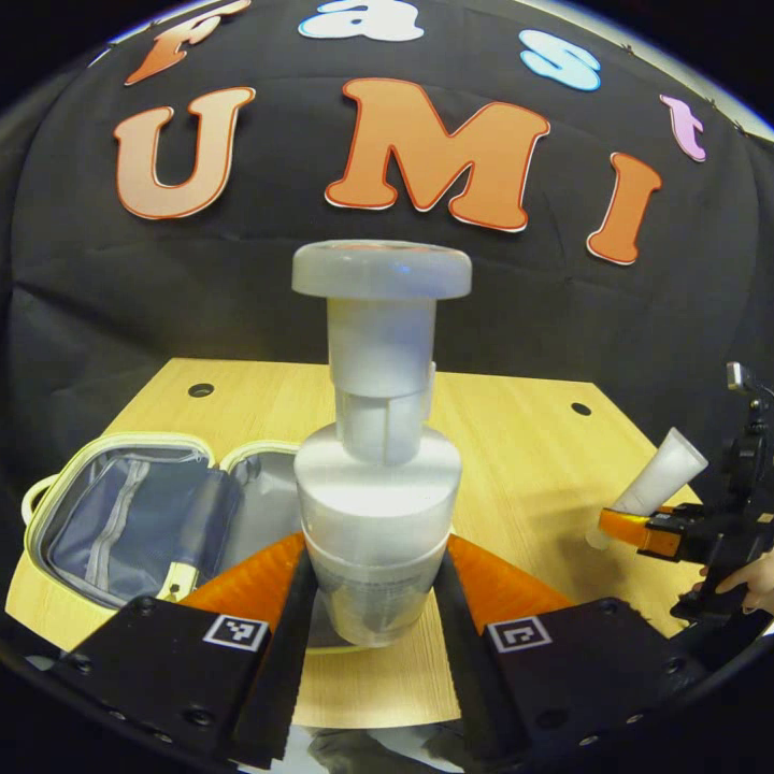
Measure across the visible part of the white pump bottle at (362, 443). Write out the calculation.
True size ≈ 4.3 cm
Edges: (302, 443), (450, 443)
Size in pixels = 450 − 302 = 148 px
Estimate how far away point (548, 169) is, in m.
0.46
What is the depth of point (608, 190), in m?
0.47
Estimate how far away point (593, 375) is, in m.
0.82
